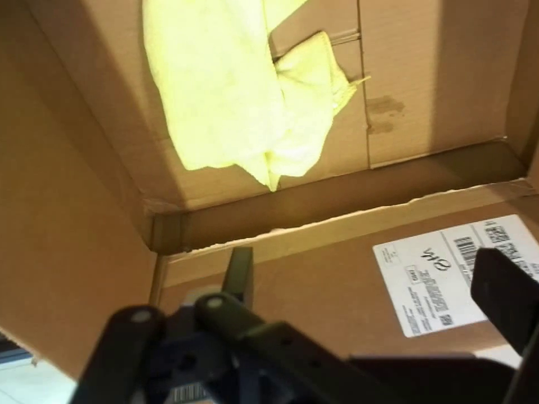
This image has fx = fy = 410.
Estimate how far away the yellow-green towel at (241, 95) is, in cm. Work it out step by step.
Actual size ≈ 19.5 cm
Endpoints: (160, 95), (351, 95)
Size in pixels = 351 − 160 = 191 px
Depth = focal length × actual size / size in pixels = 410 × 19.5 / 191 = 41.9 cm
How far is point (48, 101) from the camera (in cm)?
32.8
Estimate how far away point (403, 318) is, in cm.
36.3
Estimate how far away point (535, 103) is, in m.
0.461
